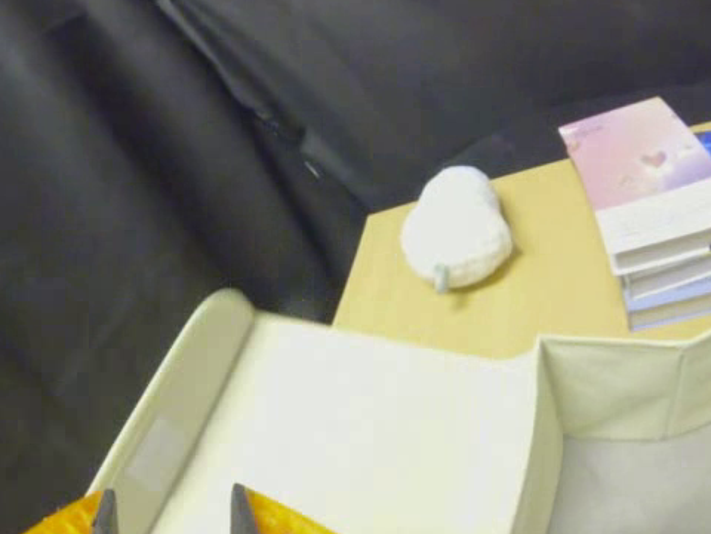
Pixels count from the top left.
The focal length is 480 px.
Report the depth value at point [536, 137]. Answer in centimeters. Just the number.
Answer: 76.4
What's the range from the camera to point [289, 129], in centimeters? Just the number.
Answer: 85.5
For this image, determine the depth of point [160, 195]. Answer in centimeters. Just the number.
Answer: 63.6
closer to camera: point [542, 355] or point [135, 292]?
Answer: point [542, 355]
Tell me the distance from the viewpoint to point [25, 76]. Answer in centimeters. Just the number.
Answer: 49.9
In this picture, how far from the camera is point [141, 192], in centimeters? Just the number.
Answer: 60.6
